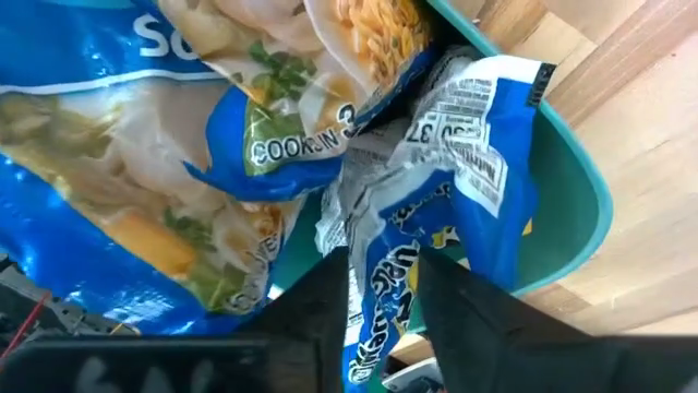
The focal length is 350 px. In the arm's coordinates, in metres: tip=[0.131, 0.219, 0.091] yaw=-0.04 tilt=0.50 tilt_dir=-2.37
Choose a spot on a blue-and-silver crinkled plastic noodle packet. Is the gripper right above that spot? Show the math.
Blue-and-silver crinkled plastic noodle packet: pixel (437, 207)
Going straight down, the gripper lands at: (388, 251)
Error right in the image ≈ 0.012 m
Error up in the image ≈ 0.011 m
Image right, in the arm's axes = (cos(yaw), sin(yaw)) = (cos(-0.04), sin(-0.04)) = (0.999, -0.040)
Image up, in the arm's axes = (-sin(yaw), cos(yaw)) = (0.040, 0.999)
Move = error right × image right + error up × image up = 0.012 × (0.999, -0.040) + 0.011 × (0.040, 0.999) = (0.012, 0.011) m
New position = tip + move = (0.131, 0.219) + (0.012, 0.011) = (0.143, 0.230) m
Distance to move = √(0.012² + 0.011²) = 0.016 m
Lined up (within 0.02 m)? 0.016 < 0.02, so yes
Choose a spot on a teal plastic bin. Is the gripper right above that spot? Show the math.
Teal plastic bin: pixel (567, 207)
Going straight down, the gripper lands at: (388, 251)
Error right in the image ≈ 0.051 m
Error up in the image ≈ 0.010 m
Image right, in the arm's axes = (cos(yaw), sin(yaw)) = (cos(-0.04), sin(-0.04)) = (0.999, -0.040)
Image up, in the arm's axes = (-sin(yaw), cos(yaw)) = (0.040, 0.999)
Move = error right × image right + error up × image up = 0.051 × (0.999, -0.040) + 0.010 × (0.040, 0.999) = (0.051, 0.008) m
New position = tip + move = (0.131, 0.219) + (0.051, 0.008) = (0.182, 0.227) m
Distance to move = √(0.051² + 0.008²) = 0.052 m
Lined up (within 0.02 m)? 0.052 ≥ 0.02, so no
